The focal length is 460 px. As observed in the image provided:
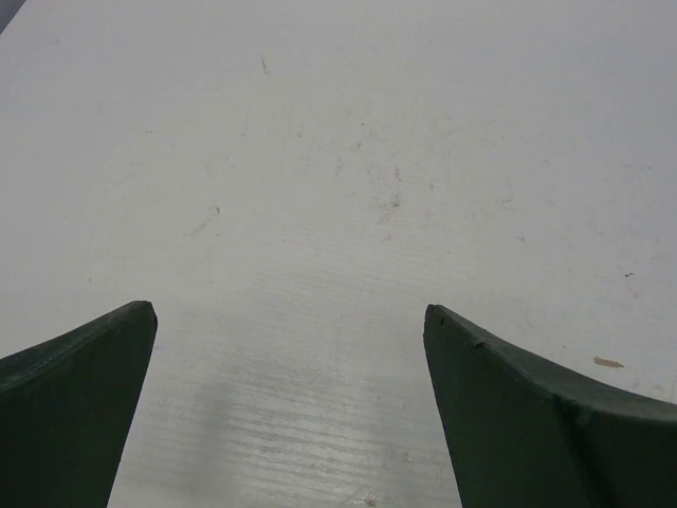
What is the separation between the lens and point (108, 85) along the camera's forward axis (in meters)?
0.292

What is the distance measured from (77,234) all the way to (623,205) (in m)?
0.298

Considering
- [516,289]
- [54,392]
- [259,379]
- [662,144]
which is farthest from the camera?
[662,144]

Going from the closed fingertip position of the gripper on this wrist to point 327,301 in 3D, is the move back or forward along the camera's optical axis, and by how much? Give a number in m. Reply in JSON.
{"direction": "forward", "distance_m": 0.076}

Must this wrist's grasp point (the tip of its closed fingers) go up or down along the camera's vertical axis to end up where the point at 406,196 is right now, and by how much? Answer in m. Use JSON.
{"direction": "up", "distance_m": 0.051}

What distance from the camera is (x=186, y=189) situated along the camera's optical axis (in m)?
0.253

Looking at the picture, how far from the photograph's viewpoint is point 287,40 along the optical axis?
1.054ft

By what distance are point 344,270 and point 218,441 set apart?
9.9 centimetres

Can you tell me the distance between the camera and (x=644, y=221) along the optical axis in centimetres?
25.8

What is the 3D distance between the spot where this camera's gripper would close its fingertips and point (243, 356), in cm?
7.1

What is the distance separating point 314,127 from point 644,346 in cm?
20.6

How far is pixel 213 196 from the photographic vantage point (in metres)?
0.252

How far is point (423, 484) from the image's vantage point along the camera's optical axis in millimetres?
186

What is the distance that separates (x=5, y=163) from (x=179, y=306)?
0.149 meters

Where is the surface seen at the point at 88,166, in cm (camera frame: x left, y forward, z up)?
(14.7, 25.8, 5.1)

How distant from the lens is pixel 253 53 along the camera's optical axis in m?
0.314

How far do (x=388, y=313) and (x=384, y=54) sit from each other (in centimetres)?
19.1

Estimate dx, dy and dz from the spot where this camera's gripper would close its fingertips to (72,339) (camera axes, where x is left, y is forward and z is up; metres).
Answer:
(0.045, -0.047, -0.001)

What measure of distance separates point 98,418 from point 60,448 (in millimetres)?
17

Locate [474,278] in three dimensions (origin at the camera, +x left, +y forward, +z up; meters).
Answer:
(-0.067, 0.235, -0.013)

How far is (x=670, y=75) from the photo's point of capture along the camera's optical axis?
0.319m

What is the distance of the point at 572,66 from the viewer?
32.1 centimetres

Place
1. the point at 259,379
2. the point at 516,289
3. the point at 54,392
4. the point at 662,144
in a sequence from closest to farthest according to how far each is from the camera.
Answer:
the point at 54,392
the point at 259,379
the point at 516,289
the point at 662,144

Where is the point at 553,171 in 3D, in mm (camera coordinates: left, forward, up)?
(-123, 272, 47)

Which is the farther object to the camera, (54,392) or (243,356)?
(243,356)

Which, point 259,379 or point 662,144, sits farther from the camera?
point 662,144

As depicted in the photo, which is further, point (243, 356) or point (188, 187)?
point (188, 187)
